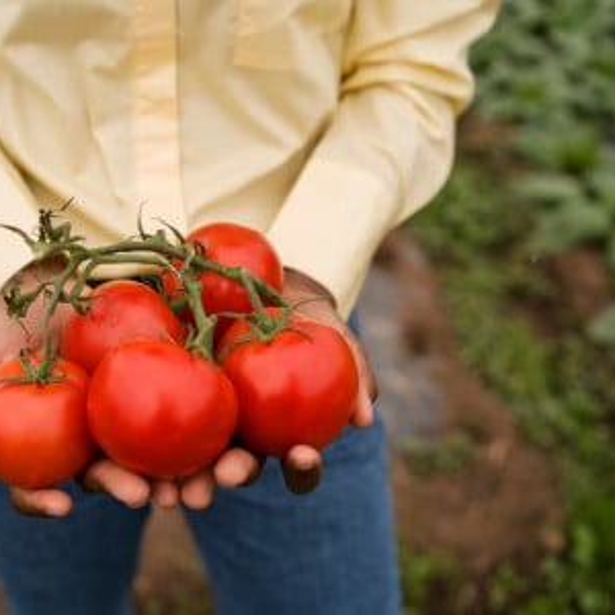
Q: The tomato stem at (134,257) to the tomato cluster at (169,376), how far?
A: 6.6 cm
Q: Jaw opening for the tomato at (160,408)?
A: 7.2 cm
